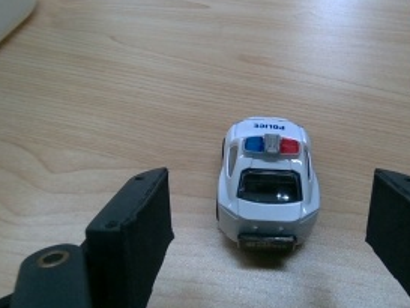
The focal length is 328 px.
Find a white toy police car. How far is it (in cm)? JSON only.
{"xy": [269, 179], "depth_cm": 12.4}
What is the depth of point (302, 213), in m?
0.120
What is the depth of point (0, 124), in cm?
17.9
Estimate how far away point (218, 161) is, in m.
0.166
